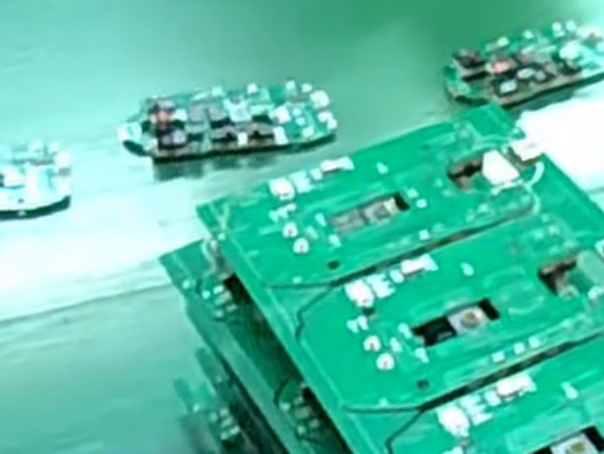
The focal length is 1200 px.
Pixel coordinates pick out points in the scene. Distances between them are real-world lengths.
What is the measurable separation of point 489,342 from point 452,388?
1.9 centimetres

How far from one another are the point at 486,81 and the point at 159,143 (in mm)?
166

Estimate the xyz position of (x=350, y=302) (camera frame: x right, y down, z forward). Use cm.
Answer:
(1.4, 2.1, 33.7)

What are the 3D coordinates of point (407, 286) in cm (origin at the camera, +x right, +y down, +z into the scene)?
(3.0, 1.7, 34.2)

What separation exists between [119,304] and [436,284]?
0.166 meters

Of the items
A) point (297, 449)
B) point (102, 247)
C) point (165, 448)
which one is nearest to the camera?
point (297, 449)

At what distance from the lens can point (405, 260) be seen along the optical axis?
350mm

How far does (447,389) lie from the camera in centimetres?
31.8

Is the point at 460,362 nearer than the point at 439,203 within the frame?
Yes

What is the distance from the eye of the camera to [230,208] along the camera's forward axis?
0.361 metres

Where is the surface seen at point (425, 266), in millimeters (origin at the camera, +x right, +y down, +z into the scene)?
(35, 11, 348)

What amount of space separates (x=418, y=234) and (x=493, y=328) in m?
0.040

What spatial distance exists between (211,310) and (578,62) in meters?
0.330

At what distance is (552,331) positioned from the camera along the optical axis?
332 millimetres

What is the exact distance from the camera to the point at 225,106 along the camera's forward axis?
22.02 inches

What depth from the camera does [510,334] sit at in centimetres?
33.1

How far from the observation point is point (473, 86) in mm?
591

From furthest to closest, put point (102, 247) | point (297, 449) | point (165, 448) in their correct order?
point (102, 247), point (165, 448), point (297, 449)

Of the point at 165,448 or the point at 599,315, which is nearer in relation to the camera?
the point at 599,315

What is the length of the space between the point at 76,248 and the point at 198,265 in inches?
5.55

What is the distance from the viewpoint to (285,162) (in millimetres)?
549

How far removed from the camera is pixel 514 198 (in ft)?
1.203
